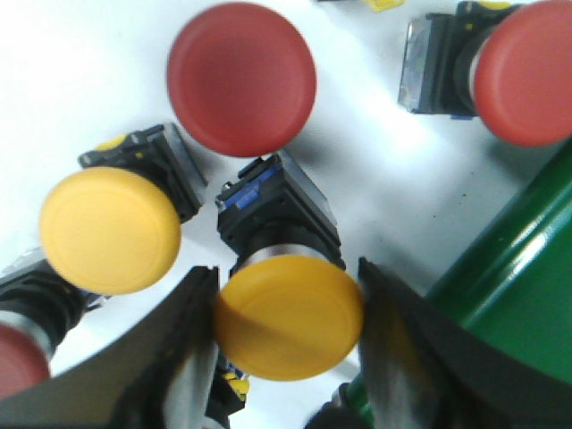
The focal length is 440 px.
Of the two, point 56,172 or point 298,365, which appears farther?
point 56,172

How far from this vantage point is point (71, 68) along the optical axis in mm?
178

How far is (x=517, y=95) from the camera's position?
11.8cm

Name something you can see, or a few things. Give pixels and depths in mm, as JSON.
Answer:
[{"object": "yellow button", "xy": [289, 318], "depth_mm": 108}]

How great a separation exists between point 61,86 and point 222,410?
0.15m

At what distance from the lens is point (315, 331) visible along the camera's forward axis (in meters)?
0.11

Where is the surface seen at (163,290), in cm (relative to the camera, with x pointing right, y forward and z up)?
(-6.0, 21.5, -4.7)

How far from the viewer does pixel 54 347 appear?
15.7cm

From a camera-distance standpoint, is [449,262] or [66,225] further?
[449,262]

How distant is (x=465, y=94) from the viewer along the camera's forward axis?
0.14 meters

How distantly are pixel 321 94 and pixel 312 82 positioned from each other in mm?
75

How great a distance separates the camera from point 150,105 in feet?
0.61

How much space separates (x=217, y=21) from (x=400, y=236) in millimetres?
143

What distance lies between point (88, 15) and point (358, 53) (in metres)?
0.11

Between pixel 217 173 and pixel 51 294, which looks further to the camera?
pixel 217 173

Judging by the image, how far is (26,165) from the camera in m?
0.19

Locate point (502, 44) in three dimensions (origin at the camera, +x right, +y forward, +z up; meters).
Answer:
(0.056, 0.114, 0.039)

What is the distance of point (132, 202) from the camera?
0.12 m
